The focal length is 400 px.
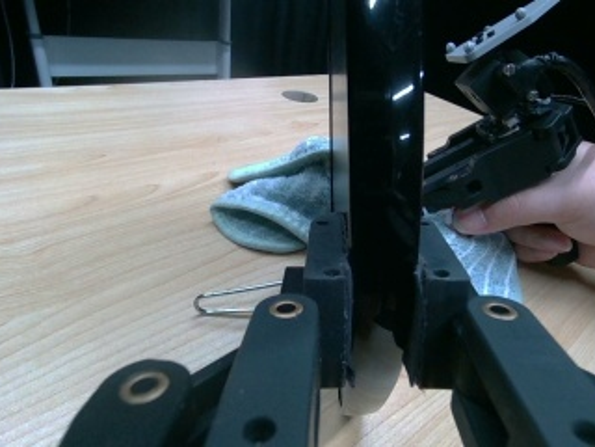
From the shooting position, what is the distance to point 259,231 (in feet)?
0.879

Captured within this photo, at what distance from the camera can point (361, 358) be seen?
89 millimetres

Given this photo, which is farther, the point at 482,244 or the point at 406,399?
the point at 482,244

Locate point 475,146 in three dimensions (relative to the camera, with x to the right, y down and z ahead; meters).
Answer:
(0.119, -0.052, 0.260)

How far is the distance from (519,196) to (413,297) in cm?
18.3

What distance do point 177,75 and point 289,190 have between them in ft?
5.598

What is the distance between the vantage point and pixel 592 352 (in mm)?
224

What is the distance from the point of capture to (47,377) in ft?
0.579

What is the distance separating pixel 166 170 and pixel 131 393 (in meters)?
0.297

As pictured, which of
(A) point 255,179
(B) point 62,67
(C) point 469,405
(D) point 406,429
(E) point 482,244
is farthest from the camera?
(B) point 62,67

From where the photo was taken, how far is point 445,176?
23.8 centimetres

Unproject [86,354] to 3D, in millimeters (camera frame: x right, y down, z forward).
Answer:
(-94, 59, 187)

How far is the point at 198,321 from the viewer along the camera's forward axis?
21.1cm

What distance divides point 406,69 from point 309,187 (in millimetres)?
210

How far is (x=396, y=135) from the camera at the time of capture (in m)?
0.074

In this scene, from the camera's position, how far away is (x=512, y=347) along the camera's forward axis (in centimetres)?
6.0

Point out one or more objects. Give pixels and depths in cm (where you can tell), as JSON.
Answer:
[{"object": "thin wire clip", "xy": [233, 300]}, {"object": "tray", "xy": [382, 140], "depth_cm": 7.4}]

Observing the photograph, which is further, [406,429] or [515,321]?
[406,429]
